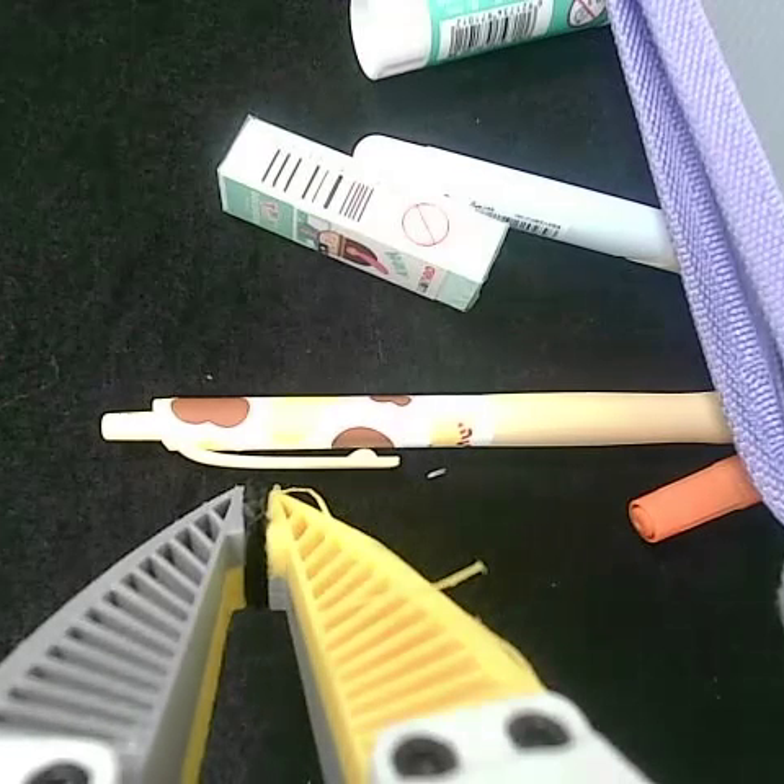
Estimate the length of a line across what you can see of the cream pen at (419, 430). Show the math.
True size ≈ 13.3 cm
Endpoints: (102, 435), (727, 426)
Apparent size = √((727 − 102)² + (435 − 426)²) = 625 px
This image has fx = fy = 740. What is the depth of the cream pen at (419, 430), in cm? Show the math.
Depth = focal length × true size ÷ apparent size = 740 × 13.3 ÷ 625 = 15.7 cm
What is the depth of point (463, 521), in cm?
15.7
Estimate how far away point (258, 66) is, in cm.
18.6
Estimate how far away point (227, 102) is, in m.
0.18
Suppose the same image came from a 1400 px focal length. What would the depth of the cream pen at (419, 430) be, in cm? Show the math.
Depth = focal length × true size ÷ apparent size = 1400 × 13.3 ÷ 625 = 29.8 cm
